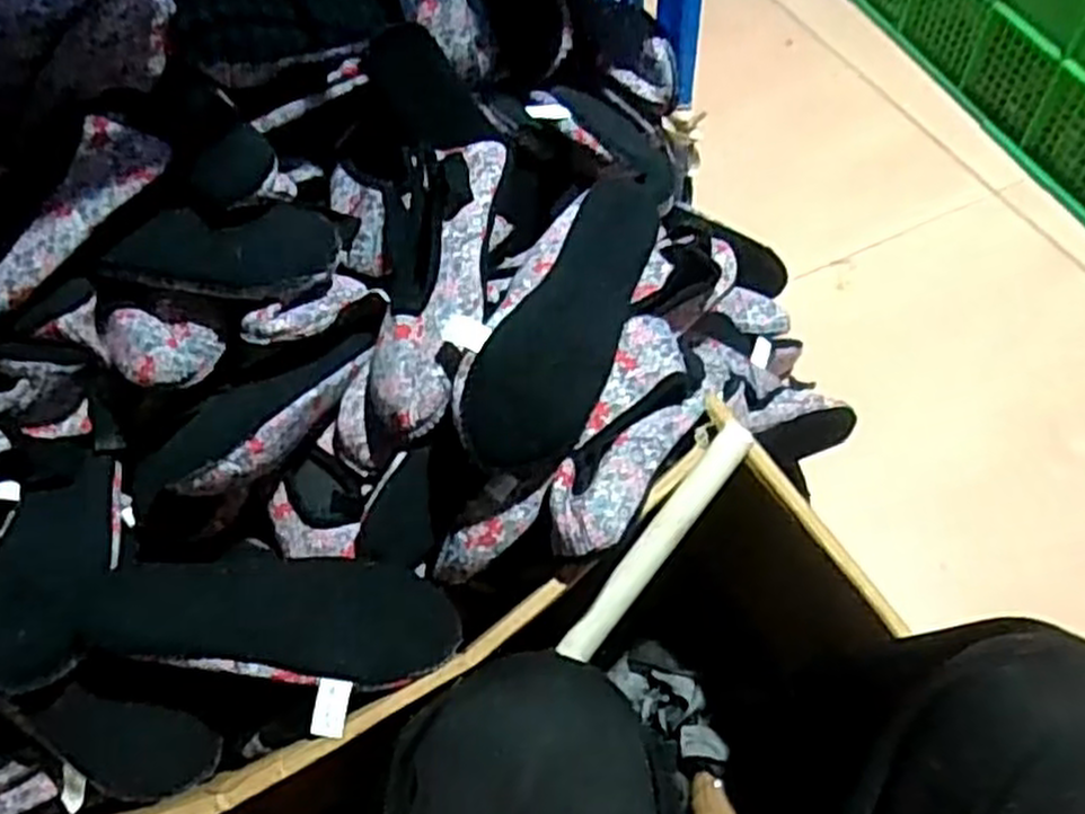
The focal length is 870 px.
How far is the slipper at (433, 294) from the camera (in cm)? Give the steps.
Edge pixels: (423, 149), (379, 464)
Actual size across the line of sight ≈ 24.7 cm
Apparent size = sqrt((423 - 379)^2 + (464 - 149)^2) = 318 px
Depth = focal length * actual size / apparent size = 870 * 24.7 / 318 = 67.6 cm
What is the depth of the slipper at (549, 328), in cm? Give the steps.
Edge pixels: (633, 182), (488, 469)
Actual size across the line of sight ≈ 24.0 cm
Apparent size = sqrt((633 - 488)^2 + (469 - 182)^2) = 322 px
Depth = focal length * actual size / apparent size = 870 * 24.0 / 322 = 64.8 cm
